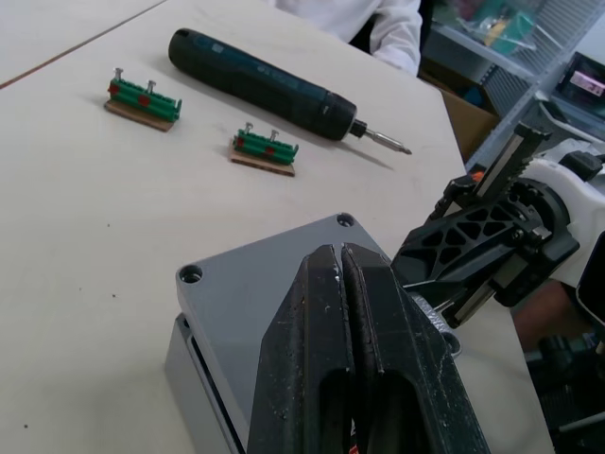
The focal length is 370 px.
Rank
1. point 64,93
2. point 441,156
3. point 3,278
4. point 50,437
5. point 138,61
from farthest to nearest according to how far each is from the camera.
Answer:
point 441,156 > point 138,61 > point 64,93 > point 3,278 > point 50,437

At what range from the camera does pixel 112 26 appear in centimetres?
33.2

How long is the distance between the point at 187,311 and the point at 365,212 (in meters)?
0.20

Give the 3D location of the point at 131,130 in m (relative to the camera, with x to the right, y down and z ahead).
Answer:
(-0.117, -0.064, 0.250)

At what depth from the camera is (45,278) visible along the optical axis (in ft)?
0.53

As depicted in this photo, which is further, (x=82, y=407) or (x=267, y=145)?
(x=267, y=145)

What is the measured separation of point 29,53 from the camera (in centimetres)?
25.9

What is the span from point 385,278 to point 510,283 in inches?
4.92

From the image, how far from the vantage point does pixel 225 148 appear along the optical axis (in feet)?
0.92

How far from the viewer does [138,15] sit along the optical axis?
365mm

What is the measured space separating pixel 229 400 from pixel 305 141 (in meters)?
0.26

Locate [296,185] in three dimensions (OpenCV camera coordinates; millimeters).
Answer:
(-6, -30, 284)

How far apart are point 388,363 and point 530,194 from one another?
152 mm

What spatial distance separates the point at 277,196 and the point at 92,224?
0.12m

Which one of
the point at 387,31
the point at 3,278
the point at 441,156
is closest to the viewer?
the point at 3,278

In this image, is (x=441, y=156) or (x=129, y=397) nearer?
(x=129, y=397)

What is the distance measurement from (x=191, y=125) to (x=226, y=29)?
0.21 meters

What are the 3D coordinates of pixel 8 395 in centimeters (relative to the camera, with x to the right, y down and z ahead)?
(-10.4, 6.0, 12.9)

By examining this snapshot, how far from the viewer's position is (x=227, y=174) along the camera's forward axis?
260mm

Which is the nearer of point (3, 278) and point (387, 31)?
point (3, 278)

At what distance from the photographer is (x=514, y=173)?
0.16 metres

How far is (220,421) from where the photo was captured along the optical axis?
119 mm

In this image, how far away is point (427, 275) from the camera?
147 millimetres
